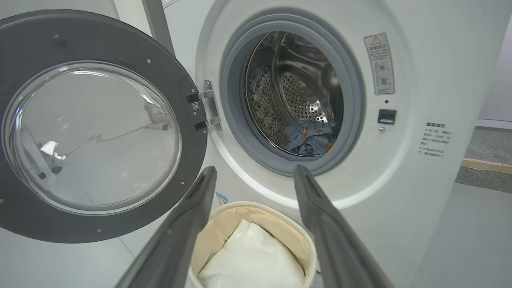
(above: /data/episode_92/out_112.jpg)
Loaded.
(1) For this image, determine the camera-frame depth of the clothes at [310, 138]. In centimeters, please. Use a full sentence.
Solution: The clothes at [310, 138] have a depth from the camera of 54.8 cm.
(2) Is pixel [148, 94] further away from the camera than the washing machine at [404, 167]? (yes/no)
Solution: Yes.
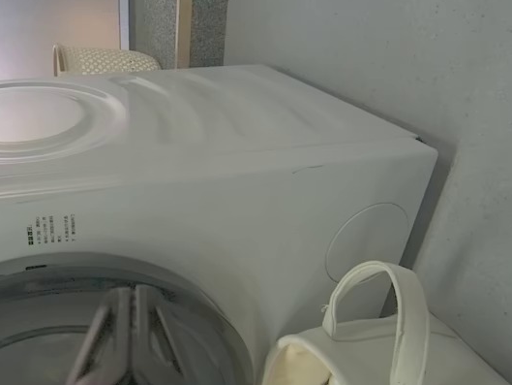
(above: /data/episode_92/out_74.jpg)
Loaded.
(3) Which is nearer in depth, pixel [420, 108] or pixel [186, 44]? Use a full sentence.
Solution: Of the two, pixel [420, 108] and pixel [186, 44], the one nearest the camera is pixel [420, 108].
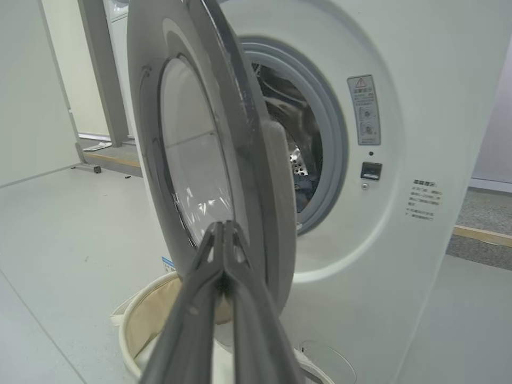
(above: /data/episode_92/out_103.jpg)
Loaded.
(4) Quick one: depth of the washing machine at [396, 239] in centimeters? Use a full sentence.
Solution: The z-distance from the camera to the washing machine at [396, 239] is 35.8 cm.
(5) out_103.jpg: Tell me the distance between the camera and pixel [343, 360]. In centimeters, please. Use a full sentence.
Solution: Pixel [343, 360] is at a depth of 48.3 cm.
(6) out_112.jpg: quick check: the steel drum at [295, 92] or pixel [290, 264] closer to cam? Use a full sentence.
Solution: Out of the steel drum at [295, 92] and pixel [290, 264], closest to the camera is pixel [290, 264].
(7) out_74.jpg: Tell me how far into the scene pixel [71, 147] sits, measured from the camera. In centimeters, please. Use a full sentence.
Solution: Pixel [71, 147] has a depth from the camera of 48.4 cm.
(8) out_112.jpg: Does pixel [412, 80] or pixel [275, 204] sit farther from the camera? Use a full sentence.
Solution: Of pixel [412, 80] and pixel [275, 204], the one sitting further away is pixel [275, 204].
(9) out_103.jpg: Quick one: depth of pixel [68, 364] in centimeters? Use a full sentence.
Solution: The depth of pixel [68, 364] is 57.0 cm.
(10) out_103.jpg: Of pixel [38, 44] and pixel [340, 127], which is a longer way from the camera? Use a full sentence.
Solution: Of pixel [38, 44] and pixel [340, 127], the one farther from the camera is pixel [38, 44].
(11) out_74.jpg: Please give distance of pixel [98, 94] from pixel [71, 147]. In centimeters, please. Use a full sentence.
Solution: Between pixel [98, 94] and pixel [71, 147], the distance is 19.7 cm.
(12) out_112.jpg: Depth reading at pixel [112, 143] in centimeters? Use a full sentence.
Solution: The range from the camera to pixel [112, 143] is 40.3 cm.
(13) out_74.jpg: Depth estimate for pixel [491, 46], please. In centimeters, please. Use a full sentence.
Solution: The camera is separated from pixel [491, 46] by 56.0 cm.
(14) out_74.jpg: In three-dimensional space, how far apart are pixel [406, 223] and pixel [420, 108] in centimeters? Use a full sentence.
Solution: Measured in 3D, the distance from pixel [406, 223] to pixel [420, 108] is 14.0 cm.
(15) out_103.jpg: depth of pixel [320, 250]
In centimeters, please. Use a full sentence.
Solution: Pixel [320, 250] lies at roughly 44.9 cm from the camera.
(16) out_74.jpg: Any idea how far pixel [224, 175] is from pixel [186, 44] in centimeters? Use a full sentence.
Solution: From pixel [224, 175] to pixel [186, 44] it is 67.8 cm.
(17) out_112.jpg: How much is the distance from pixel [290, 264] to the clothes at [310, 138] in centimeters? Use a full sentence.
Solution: From pixel [290, 264] to the clothes at [310, 138] it is 33.0 cm.
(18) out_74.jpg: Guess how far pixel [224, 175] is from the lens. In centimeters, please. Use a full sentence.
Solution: The range from the camera to pixel [224, 175] is 48.7 cm.
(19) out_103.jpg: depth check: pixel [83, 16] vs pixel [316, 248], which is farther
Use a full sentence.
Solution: For pixel [83, 16] versus pixel [316, 248], the deeper object is pixel [83, 16].
